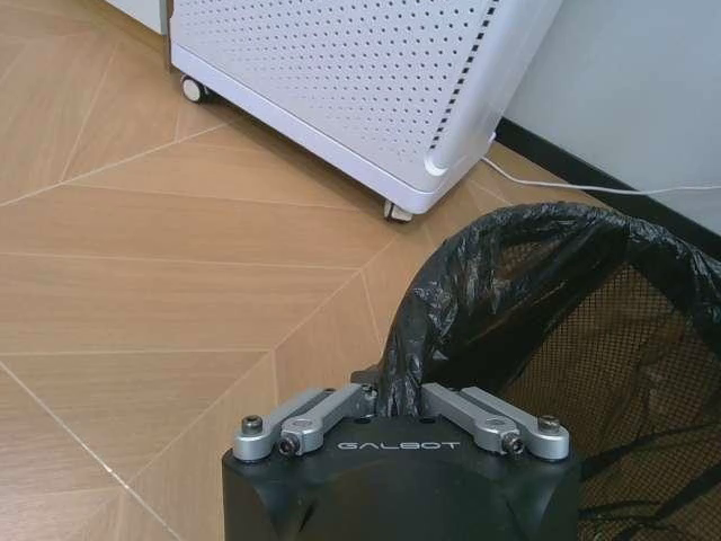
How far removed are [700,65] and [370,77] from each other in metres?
0.650

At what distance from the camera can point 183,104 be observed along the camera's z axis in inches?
32.67

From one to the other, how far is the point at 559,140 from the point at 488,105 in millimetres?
451

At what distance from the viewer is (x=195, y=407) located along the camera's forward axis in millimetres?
465

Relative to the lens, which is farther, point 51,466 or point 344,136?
point 344,136

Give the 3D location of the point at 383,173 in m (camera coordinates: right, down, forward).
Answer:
(0.031, -0.160, 0.683)

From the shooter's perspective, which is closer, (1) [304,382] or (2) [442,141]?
(1) [304,382]

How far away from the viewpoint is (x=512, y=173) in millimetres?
988

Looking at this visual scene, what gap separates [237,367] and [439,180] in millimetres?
391

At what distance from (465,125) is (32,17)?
2.932 feet

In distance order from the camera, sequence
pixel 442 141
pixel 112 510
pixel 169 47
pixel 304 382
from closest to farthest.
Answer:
pixel 112 510 → pixel 304 382 → pixel 442 141 → pixel 169 47

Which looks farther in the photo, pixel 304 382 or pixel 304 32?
pixel 304 32

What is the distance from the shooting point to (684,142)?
0.876 meters

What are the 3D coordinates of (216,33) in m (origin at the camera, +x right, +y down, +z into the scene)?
(-0.238, -0.396, 0.714)

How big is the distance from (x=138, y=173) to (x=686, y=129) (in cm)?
100.9

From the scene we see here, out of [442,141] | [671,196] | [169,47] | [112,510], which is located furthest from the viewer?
[671,196]

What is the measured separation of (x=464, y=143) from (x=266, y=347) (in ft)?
1.336

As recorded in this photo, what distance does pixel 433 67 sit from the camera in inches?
21.92

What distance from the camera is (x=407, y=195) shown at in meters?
0.683

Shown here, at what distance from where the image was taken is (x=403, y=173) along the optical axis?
26.13 inches

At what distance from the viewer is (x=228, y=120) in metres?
0.834

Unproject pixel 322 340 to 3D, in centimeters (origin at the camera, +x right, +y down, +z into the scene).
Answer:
(-5.1, 8.1, 56.3)

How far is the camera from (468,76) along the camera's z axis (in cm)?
54.8
